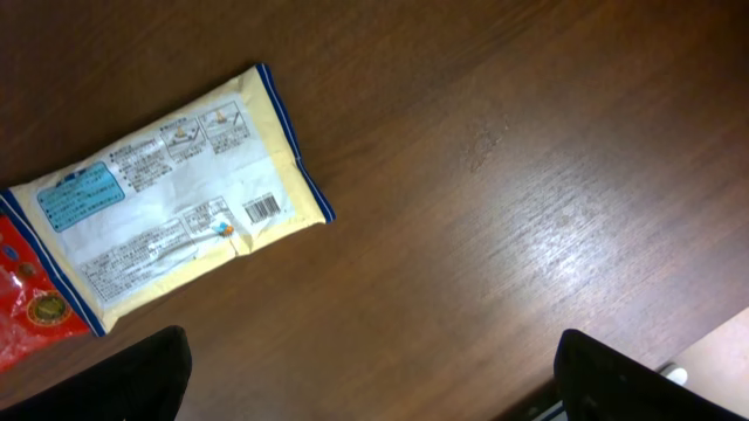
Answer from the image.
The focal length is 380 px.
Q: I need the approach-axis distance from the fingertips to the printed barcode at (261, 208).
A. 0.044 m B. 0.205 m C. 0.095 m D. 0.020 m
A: B
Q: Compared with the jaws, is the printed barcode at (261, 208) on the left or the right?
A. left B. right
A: A
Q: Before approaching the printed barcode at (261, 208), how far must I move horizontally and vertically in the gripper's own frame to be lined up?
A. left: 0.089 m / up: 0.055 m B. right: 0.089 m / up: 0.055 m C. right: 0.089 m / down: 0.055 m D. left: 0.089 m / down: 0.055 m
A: D
